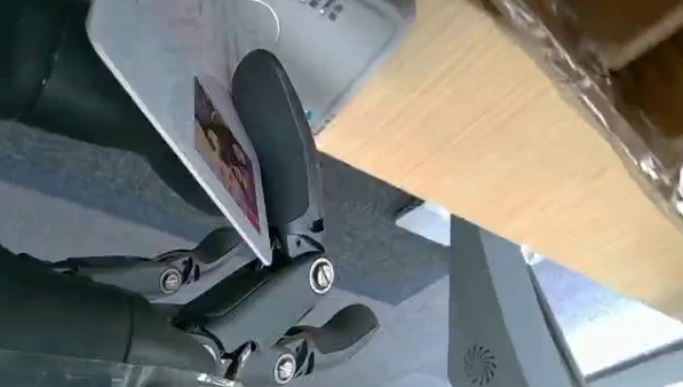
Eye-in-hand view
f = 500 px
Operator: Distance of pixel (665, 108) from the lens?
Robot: 104 mm
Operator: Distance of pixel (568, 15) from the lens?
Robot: 100 mm
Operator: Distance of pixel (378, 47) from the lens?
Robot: 176 mm
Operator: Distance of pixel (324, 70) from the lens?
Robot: 179 mm
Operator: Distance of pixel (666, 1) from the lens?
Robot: 90 mm
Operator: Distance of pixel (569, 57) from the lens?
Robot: 94 mm
